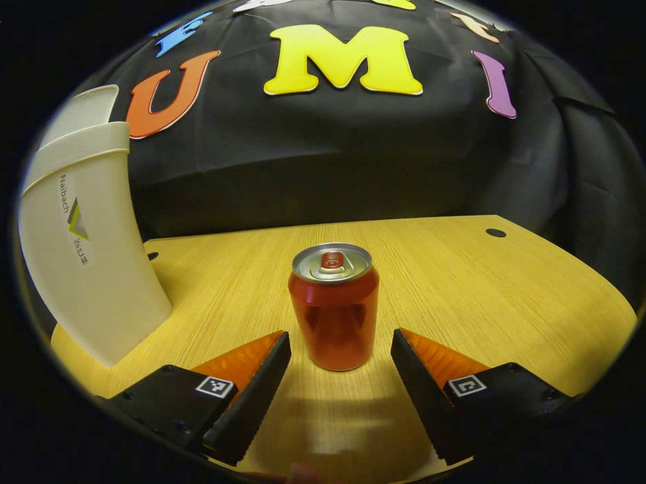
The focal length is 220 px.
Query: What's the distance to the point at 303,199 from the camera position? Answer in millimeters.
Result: About 476 millimeters.
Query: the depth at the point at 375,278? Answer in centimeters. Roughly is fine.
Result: It's about 14 centimeters away.
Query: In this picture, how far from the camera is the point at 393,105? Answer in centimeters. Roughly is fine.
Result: Somewhere near 36 centimeters.
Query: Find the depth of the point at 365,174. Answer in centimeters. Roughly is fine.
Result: About 44 centimeters.
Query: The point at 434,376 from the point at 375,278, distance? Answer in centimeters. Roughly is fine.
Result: approx 8 centimeters
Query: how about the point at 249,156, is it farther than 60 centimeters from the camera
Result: nope
